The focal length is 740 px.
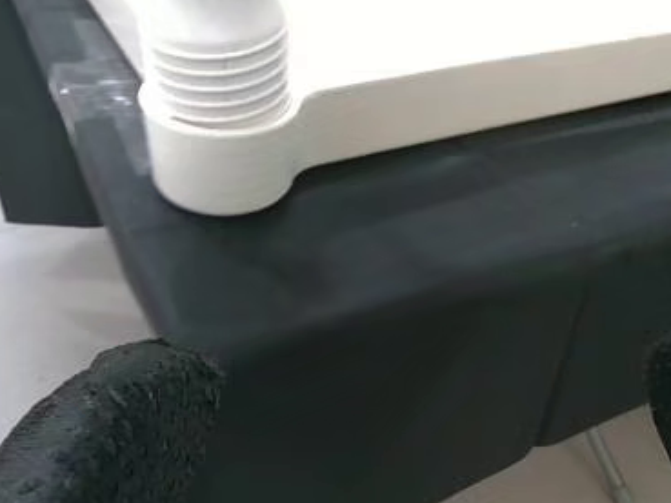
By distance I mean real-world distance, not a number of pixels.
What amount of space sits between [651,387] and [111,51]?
1.138 feet

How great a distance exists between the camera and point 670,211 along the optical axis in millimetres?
313

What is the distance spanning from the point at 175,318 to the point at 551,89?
0.211 metres

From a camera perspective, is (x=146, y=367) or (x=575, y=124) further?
(x=575, y=124)

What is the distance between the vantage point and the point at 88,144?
1.036 feet

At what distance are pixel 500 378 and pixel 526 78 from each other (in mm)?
137

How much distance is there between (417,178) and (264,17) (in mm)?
100

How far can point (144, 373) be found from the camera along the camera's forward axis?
0.085 m

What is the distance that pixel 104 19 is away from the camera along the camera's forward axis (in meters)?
0.399

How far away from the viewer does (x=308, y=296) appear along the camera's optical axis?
255 mm

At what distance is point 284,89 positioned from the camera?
27.5cm

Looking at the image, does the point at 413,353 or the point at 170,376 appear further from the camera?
the point at 413,353

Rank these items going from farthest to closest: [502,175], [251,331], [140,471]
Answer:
1. [502,175]
2. [251,331]
3. [140,471]

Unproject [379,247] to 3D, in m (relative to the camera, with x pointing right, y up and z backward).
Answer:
(0.016, 0.001, -0.278)

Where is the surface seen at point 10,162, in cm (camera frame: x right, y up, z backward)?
(-40.9, 11.0, -95.6)

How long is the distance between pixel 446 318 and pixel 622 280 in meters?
0.087

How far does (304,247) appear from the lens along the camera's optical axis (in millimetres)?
274

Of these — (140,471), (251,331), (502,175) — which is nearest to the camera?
(140,471)

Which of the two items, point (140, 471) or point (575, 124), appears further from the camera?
point (575, 124)

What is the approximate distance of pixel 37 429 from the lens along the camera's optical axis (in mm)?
72

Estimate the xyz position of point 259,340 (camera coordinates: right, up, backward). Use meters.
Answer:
(-0.025, -0.029, -0.240)

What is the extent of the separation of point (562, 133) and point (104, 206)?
0.702 feet

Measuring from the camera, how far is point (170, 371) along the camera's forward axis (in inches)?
3.50
